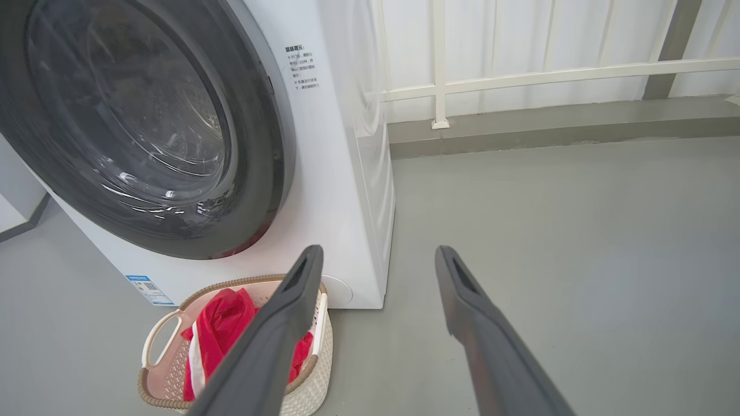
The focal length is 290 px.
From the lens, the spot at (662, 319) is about 51.9 cm away.
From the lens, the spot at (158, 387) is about 45.8 cm away.
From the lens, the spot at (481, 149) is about 118.2 cm away.
